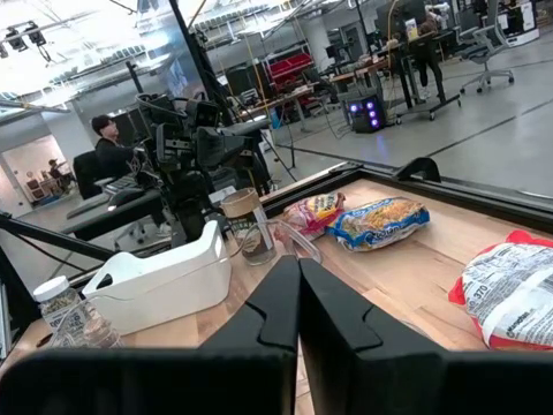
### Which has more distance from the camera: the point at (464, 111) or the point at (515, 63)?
the point at (515, 63)

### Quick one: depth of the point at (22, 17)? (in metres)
~3.85 meters

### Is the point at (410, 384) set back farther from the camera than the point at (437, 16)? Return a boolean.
false

